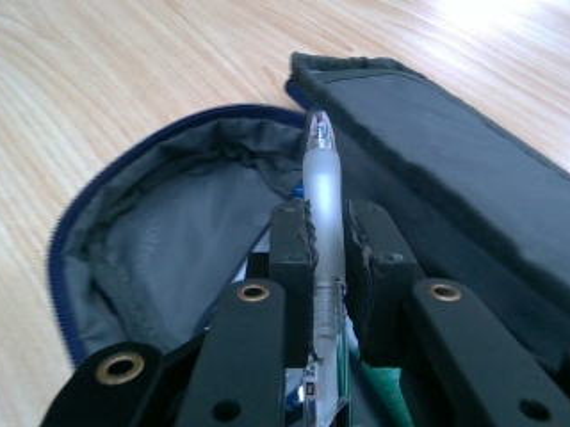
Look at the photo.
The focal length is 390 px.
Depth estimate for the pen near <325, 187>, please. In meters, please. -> approximately 0.107 meters
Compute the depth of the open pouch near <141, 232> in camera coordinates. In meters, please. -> approximately 0.165 meters
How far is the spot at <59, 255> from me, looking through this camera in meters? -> approximately 0.134 meters
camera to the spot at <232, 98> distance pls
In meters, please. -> approximately 0.238 meters
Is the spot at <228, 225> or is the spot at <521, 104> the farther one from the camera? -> the spot at <521, 104>
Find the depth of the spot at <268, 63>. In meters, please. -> approximately 0.257 meters
